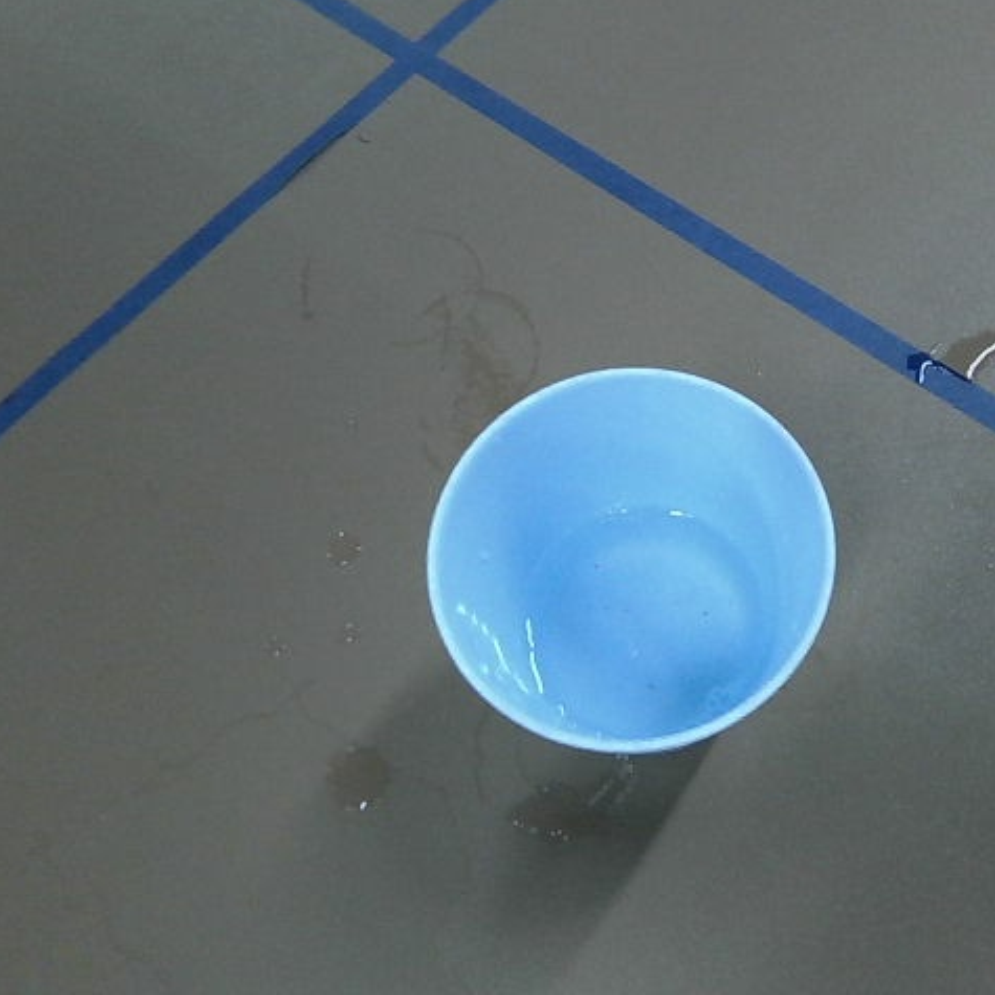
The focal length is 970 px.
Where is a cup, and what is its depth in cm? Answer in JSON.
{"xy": [631, 539], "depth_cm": 25.5}
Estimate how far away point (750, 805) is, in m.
0.243
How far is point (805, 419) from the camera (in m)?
0.281
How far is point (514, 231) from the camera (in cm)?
31.3
